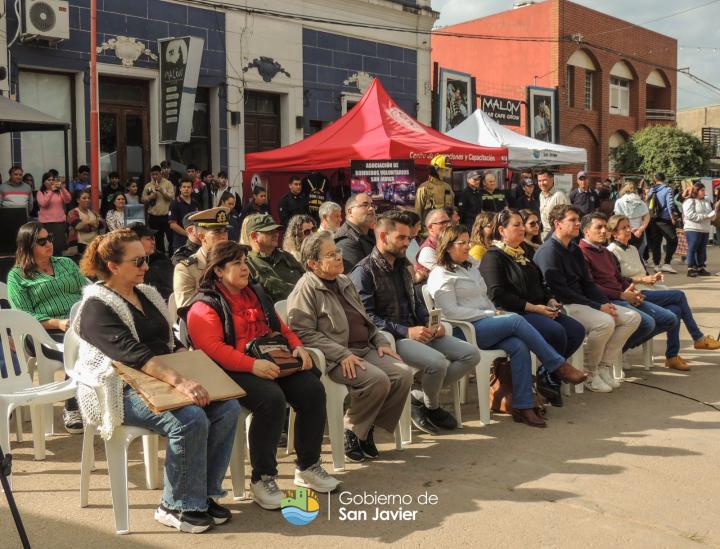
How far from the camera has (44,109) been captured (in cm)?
1352

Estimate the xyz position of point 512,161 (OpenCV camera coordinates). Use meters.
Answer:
(2.63, -1.95, 14.66)

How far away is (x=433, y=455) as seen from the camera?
206 inches

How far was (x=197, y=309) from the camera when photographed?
459 cm

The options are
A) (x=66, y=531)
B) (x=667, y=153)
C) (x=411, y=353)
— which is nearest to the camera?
(x=66, y=531)

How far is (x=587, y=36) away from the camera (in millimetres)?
32250

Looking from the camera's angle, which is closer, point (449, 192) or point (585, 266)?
point (585, 266)

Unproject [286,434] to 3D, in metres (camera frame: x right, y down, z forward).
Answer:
(-0.47, 1.03, 5.46)

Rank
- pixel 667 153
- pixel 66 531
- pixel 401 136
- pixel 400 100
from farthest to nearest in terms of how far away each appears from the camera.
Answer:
pixel 667 153, pixel 400 100, pixel 401 136, pixel 66 531

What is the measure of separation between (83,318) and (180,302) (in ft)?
5.11

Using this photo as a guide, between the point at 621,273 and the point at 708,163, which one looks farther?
the point at 708,163

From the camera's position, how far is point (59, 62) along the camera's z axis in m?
13.3

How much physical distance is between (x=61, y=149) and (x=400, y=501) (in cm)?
1099

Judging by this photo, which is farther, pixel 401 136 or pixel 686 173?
pixel 686 173

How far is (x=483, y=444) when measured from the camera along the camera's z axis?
17.9ft

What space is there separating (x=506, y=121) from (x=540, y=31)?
8.76 meters

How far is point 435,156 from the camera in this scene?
1153 centimetres

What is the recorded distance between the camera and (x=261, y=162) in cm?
1248

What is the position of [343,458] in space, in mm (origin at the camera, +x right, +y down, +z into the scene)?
(-96, 1070, 4938)

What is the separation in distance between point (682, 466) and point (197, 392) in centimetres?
285

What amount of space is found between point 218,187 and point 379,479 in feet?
34.1

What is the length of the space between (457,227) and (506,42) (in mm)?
29318

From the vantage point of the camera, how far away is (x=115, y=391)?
412cm
